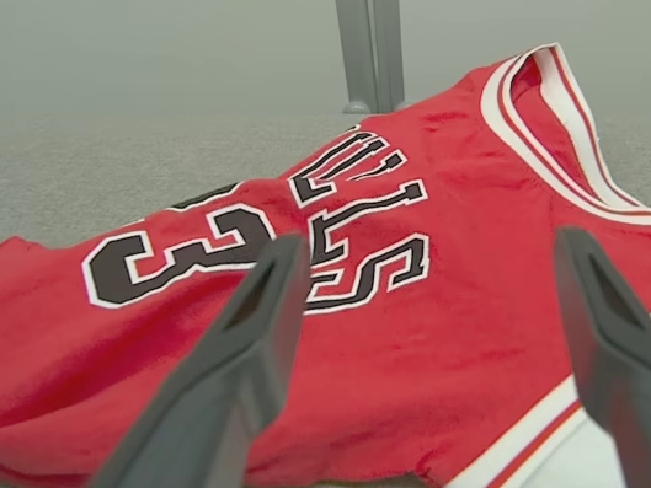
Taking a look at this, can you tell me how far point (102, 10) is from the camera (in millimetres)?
791

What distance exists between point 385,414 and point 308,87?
0.627 m

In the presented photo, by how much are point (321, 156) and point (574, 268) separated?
0.813 feet

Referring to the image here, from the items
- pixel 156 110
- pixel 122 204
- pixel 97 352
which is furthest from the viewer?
pixel 156 110

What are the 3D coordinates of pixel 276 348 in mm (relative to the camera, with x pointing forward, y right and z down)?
(90, -7, 15)

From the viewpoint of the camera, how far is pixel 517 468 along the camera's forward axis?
0.212 meters

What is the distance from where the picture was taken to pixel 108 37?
2.669ft

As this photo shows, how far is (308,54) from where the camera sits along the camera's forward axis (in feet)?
2.494

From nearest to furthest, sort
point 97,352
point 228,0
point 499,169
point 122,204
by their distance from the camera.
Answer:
point 97,352, point 499,169, point 122,204, point 228,0

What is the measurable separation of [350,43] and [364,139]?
0.454m

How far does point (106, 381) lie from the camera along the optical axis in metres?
0.252

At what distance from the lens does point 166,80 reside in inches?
32.79

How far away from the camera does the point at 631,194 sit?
13.33 inches

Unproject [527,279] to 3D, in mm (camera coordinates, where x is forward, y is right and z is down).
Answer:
(263, 90, 16)

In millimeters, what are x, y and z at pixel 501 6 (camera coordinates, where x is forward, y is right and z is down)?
(662, 202, -275)

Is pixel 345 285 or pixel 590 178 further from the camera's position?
pixel 590 178

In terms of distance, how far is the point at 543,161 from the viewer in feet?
1.009

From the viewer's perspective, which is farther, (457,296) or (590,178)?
(590,178)

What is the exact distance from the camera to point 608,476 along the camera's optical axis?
209mm

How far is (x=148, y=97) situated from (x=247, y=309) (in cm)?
82.6

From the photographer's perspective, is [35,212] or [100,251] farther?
[35,212]

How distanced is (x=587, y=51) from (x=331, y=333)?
57.1 centimetres

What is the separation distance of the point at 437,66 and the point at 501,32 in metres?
0.089
